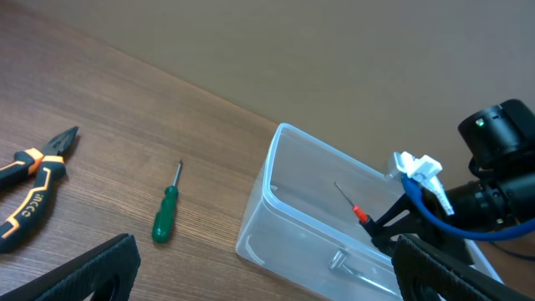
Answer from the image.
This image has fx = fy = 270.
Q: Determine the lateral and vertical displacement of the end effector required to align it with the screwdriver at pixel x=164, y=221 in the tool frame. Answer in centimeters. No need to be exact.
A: Left: 10 centimeters, then down: 11 centimeters
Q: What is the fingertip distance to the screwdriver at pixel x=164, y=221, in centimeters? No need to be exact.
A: Approx. 21 centimeters
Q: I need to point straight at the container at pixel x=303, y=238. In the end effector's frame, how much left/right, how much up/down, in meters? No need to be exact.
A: Right: 0.03 meters, then down: 0.12 meters
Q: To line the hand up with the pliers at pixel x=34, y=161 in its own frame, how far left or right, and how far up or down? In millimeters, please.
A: Left: 221 millimeters, then down: 48 millimeters
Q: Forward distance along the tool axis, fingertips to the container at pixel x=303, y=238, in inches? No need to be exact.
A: Approx. 5 inches
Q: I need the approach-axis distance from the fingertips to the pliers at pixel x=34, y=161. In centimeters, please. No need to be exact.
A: Approx. 15 centimeters
